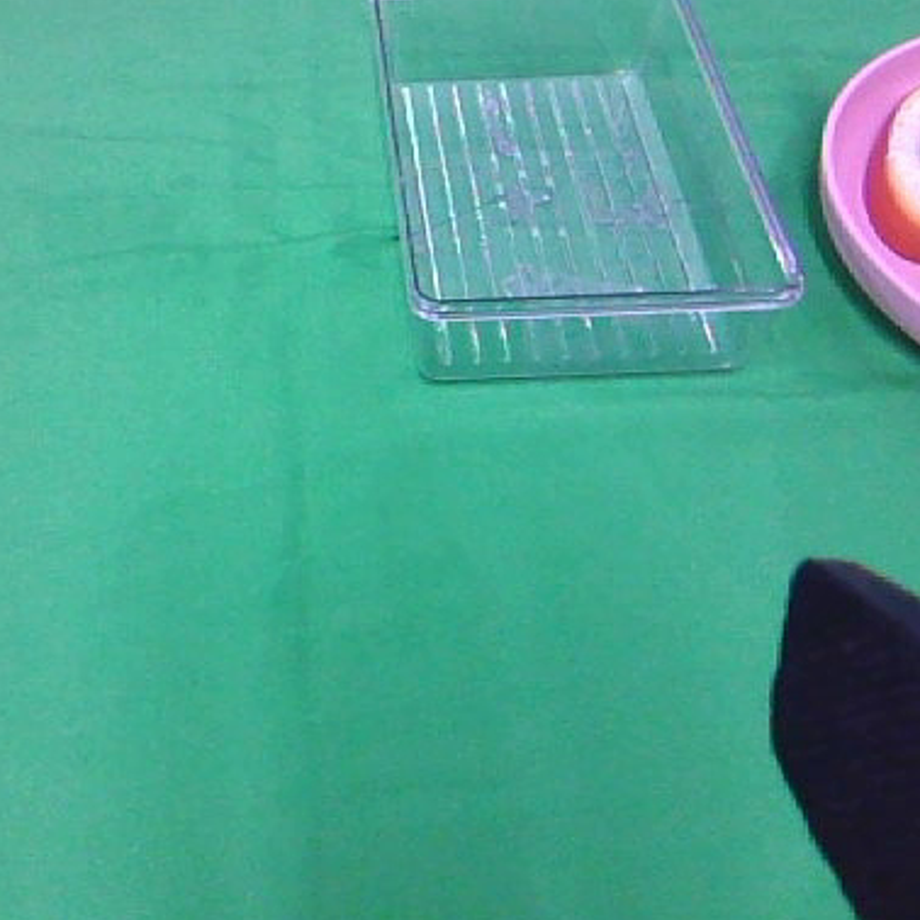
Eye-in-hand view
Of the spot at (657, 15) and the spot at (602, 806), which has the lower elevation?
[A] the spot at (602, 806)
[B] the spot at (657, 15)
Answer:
[A] the spot at (602, 806)
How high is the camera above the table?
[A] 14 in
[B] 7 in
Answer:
[A] 14 in
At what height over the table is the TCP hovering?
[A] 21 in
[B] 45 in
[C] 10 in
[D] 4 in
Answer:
[C] 10 in
